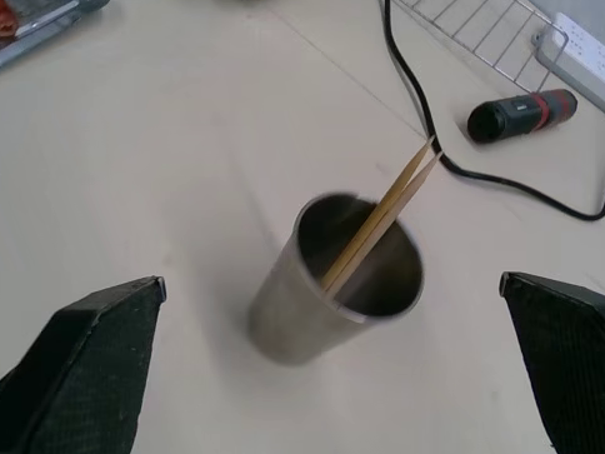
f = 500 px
The cup at (300,309) is at a depth of 8.1 in.
Depth-wise, the wooden skewer at (383,218) exceeds pixel (515,278) by 4.2 in.
Of pixel (521,279) and pixel (106,360), the shallower in depth is pixel (106,360).
The camera is separated from pixel (313,303) by 7.7 in.
Relative to the camera, pixel (369,5) sits at a depth of 19.4 in.
In this image, the depth of pixel (5,59) is roughly 11.1 in.
